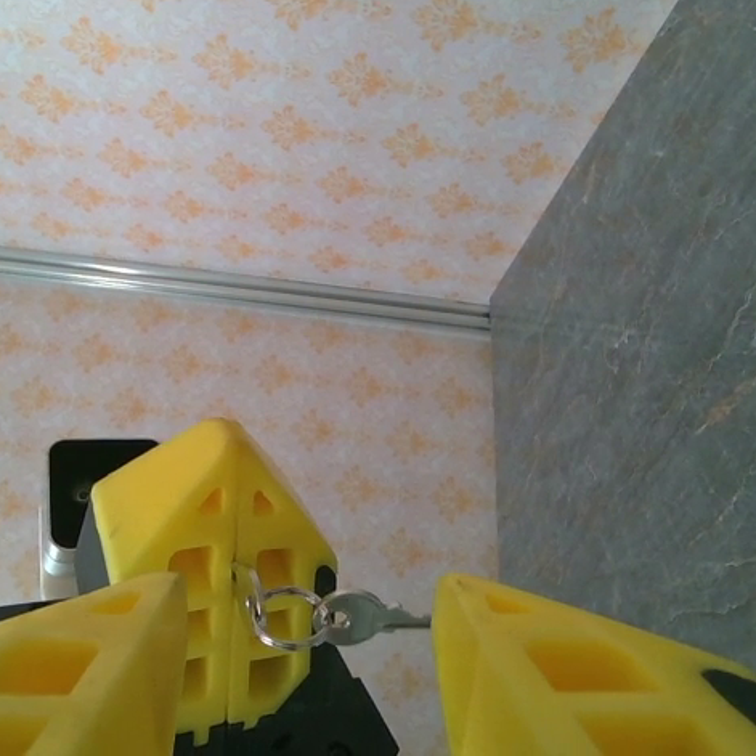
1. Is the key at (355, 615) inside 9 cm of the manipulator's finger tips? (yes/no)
Yes.
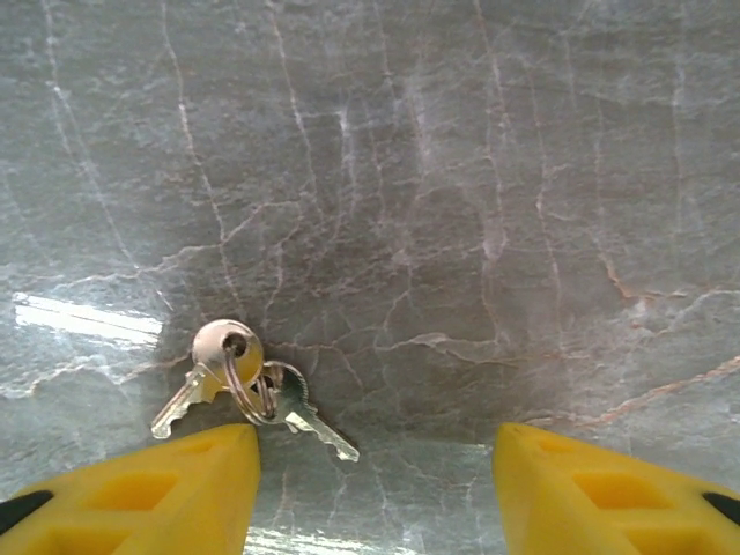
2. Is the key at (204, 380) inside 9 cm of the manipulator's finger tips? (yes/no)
Yes.
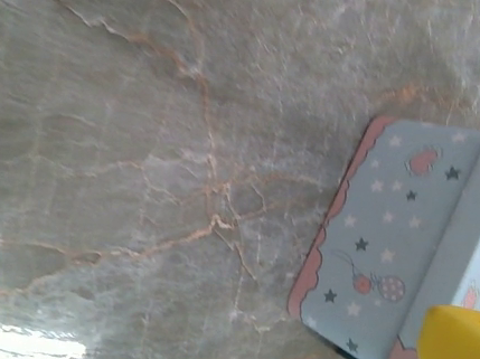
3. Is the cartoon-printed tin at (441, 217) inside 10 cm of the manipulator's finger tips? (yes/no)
No.
